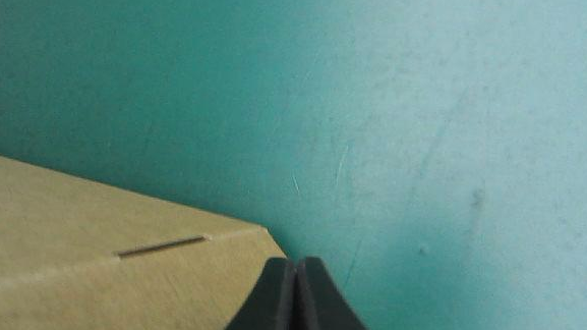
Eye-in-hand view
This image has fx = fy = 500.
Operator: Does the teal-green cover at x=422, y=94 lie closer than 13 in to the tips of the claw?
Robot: Yes
